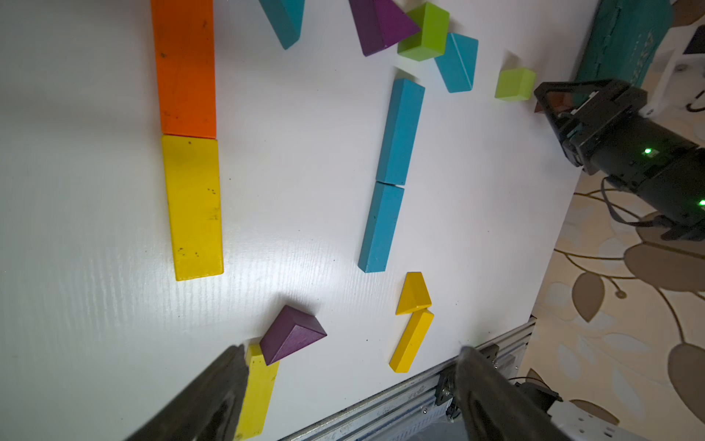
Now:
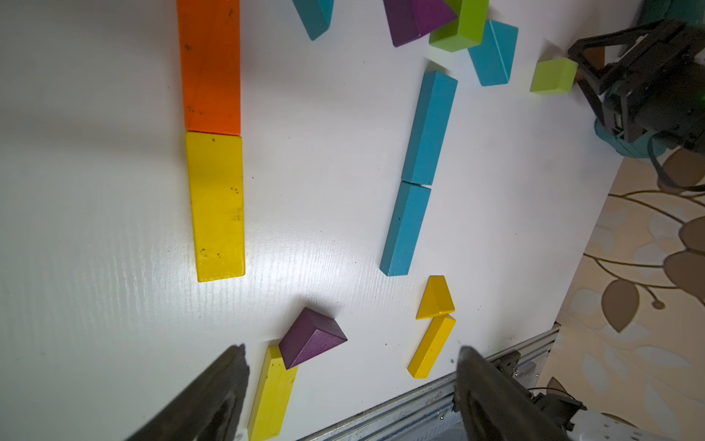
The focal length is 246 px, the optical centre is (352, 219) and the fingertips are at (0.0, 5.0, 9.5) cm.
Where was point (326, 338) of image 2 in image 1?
[305, 333]
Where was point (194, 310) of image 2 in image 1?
[173, 309]
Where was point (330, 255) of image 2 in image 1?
[309, 253]
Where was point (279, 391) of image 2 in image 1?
[260, 389]
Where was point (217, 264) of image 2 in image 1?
[196, 263]
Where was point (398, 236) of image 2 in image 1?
[374, 234]
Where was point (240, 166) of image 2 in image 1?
[217, 167]
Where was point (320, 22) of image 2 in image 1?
[290, 32]
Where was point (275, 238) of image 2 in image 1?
[253, 238]
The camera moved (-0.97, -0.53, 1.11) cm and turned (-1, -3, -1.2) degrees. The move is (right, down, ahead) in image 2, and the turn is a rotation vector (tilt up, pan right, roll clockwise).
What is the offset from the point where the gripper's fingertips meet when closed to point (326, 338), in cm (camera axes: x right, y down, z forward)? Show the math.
In image 1: (305, 333)
Lens distortion: small
Corrected for the turn = (305, 333) rotated by (1, 3, 1.2) degrees = (316, 326)
Parallax in y = 326 − 338 = -12 px
Pixels from centre = 326 − 219 = 107 px
Depth = (focal length × move down − pixels from centre × move ahead) / parallax = (246 × (-0.53) − 107 × 1.11) / (-12) = (-130.38 − 118.77) / (-12) = -249.15 / (-12) = 20.8 cm
Right of the camera ≈ -2.2 cm
Down from the camera ≈ 9.4 cm
Offset = (right, down, depth) − fingertips = (-2.2, 9.4, 20.8) − (0.0, 5.0, 9.5) = (-2.2, 4.4, 11.3) cm
Would closing now pinch that exact spot? no
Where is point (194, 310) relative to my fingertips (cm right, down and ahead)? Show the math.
In image 1: (173, 309)
Lens distortion: small
Corrected for the turn = (173, 309) rotated by (1, 3, 1.2) degrees = (191, 298)
Parallax in y = 298 − 310 = -12 px
Pixels from centre = 298 − 219 = 79 px
Depth = (focal length × move down − pixels from centre × move ahead) / parallax = (246 × (-0.53) − 79 × 1.11) / (-12) = (-130.38 − 87.69) / (-12) = -218.07 / (-12) = 18.2 cm
Right of the camera ≈ -11.6 cm
Down from the camera ≈ 6.3 cm
Offset = (right, down, depth) − fingertips = (-11.6, 6.3, 18.2) − (0.0, 5.0, 9.5) = (-11.6, 1.3, 8.7) cm
Would closing now pinch that exact spot? no
